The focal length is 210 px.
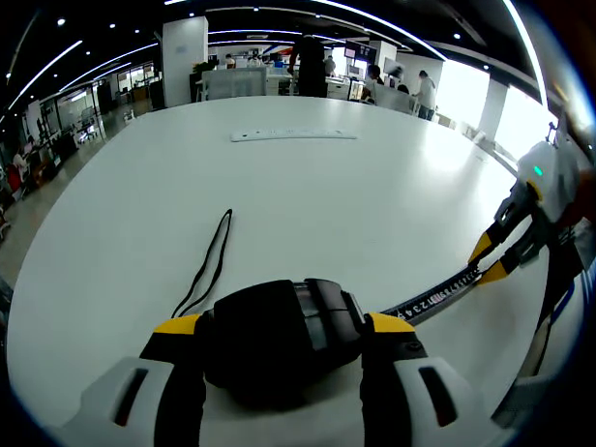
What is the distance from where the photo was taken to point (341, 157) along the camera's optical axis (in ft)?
1.192

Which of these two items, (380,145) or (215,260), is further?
(380,145)

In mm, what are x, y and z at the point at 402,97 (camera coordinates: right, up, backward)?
(844, 1016, -1259)

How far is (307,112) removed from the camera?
604 millimetres

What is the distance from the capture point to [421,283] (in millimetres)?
178

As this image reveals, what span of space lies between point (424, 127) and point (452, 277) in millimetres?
1004

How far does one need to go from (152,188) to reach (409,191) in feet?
1.355

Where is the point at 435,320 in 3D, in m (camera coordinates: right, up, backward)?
(0.133, -0.093, -0.147)

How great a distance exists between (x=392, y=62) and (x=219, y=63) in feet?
14.631

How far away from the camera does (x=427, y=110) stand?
3158 mm

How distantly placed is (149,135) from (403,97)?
1.726 meters

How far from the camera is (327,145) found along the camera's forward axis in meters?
0.400

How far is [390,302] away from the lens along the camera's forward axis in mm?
162

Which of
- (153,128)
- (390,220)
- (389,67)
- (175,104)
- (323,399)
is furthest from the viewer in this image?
(175,104)

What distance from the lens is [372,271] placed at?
18.6 centimetres

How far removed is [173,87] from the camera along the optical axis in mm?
3471

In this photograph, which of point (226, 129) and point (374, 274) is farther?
point (226, 129)

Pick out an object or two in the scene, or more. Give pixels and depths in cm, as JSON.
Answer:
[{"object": "black tape measure case", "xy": [282, 342], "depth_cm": 6.4}]
